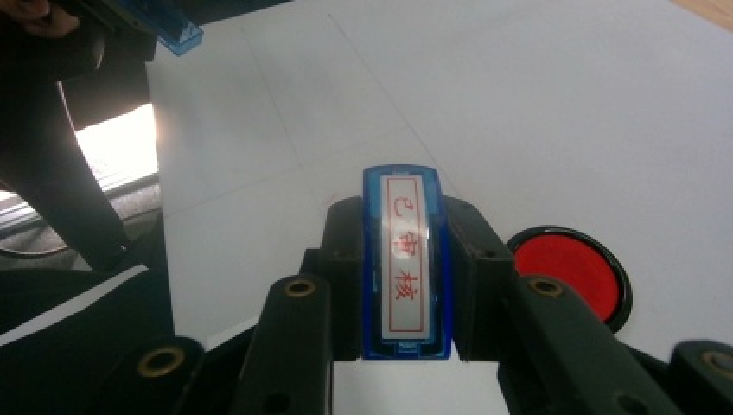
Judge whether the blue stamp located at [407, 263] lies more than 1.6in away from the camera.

Yes.

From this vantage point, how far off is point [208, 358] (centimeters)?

About 6.1cm.

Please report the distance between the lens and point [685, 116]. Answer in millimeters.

About 280mm.

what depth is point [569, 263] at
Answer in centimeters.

About 21.1cm.

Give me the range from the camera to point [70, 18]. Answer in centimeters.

About 21.7cm.

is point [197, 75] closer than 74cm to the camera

Yes.

